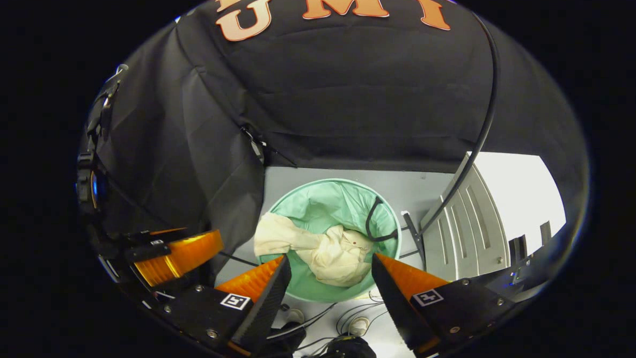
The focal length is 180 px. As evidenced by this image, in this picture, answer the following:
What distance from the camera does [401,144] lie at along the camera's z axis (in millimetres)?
881

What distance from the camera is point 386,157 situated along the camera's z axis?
98.7 cm

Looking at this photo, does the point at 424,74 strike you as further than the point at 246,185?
No

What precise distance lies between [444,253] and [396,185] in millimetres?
623

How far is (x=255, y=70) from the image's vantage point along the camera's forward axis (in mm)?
626

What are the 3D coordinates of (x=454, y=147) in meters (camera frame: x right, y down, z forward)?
(0.847, -0.231, 0.803)

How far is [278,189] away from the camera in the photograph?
1120mm

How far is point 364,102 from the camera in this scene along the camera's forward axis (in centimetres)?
71.2

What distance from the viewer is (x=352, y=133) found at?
88.1 cm

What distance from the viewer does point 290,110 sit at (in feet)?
2.656

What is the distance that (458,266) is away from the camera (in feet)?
1.157

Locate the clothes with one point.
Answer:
(334, 257)

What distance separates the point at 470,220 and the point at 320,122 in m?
0.825

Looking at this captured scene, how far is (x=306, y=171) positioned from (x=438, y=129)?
90.0 cm

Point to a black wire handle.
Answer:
[370, 225]

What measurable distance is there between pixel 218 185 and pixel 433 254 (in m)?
1.187

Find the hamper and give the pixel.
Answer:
[311,201]

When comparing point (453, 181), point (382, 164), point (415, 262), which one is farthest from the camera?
point (382, 164)

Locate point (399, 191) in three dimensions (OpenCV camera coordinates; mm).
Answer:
(518, 93, 1006)

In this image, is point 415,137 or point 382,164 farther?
point 382,164
